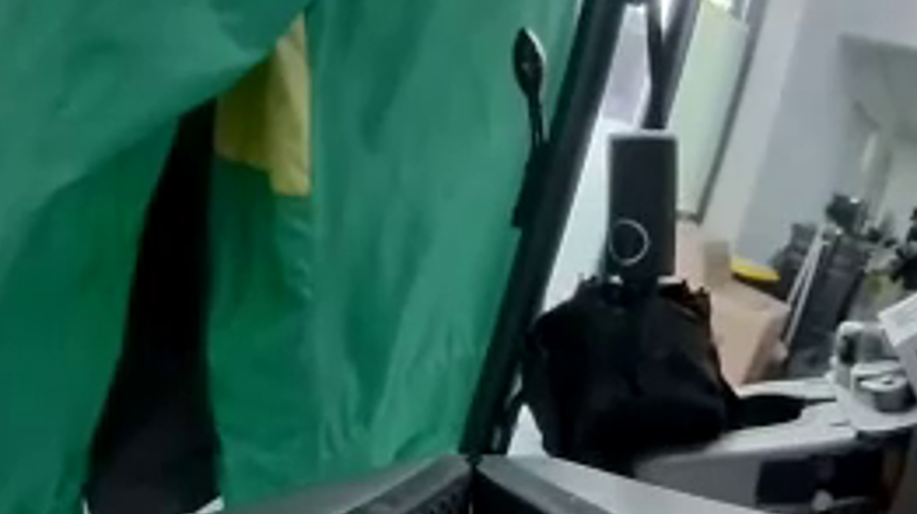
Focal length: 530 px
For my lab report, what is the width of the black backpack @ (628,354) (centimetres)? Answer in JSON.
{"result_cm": 9.6}
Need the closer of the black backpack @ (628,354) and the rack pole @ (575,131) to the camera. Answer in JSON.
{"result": "black backpack"}
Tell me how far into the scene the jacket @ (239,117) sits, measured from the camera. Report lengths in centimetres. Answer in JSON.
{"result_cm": 25.1}
